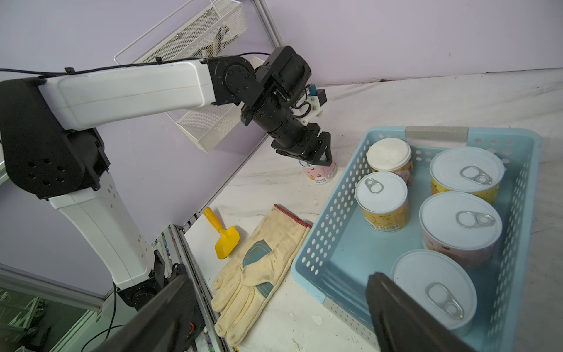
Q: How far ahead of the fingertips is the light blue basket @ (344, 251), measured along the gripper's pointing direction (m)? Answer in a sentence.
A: Along the gripper's pointing direction, the light blue basket @ (344, 251) lies ahead of the fingertips by 0.191 meters.
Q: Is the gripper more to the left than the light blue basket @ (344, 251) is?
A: yes
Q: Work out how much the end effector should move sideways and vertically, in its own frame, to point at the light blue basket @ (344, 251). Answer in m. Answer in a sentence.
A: In gripper coordinates, pointing the fingers straight at the light blue basket @ (344, 251) calls for a shift of 0.115 meters right and 0.183 meters down.
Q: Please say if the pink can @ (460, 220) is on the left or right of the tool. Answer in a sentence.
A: With the gripper as reference, the pink can @ (460, 220) sits to the right.
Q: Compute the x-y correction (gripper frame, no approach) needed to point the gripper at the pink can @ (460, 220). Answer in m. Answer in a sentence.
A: To line the gripper up with the pink can @ (460, 220) in its own frame, it should move 0.221 meters right and 0.069 meters down.
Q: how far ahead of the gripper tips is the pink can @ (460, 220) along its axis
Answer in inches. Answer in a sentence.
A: The fingertips would draw level with the pink can @ (460, 220) after a forward move of 5.1 inches.
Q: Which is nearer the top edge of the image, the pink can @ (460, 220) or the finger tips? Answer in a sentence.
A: The pink can @ (460, 220) is nearer the top of the image than the finger tips.
